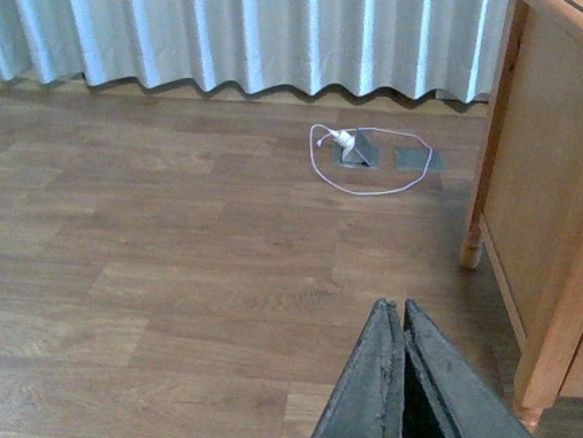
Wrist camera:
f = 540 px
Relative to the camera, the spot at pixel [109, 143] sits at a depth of 141.4 cm.
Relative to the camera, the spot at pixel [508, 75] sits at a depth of 72.4 cm.
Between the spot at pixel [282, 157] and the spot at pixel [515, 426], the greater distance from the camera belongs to the spot at pixel [282, 157].
